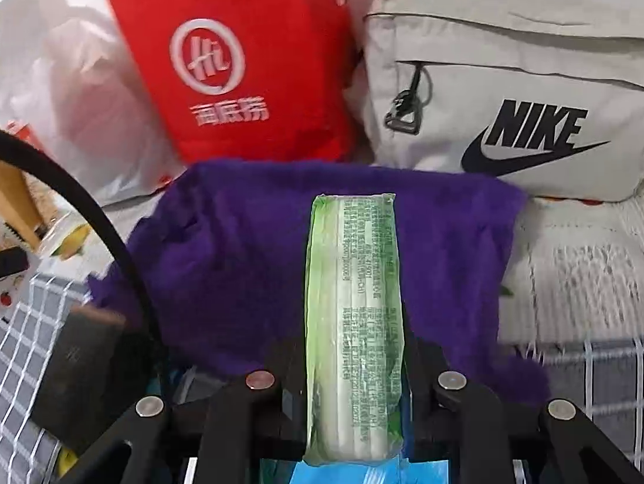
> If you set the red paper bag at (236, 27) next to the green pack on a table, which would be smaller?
the green pack
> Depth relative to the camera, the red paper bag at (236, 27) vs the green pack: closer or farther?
farther
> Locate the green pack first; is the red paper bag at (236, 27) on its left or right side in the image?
left
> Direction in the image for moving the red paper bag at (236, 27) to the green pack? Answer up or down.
down
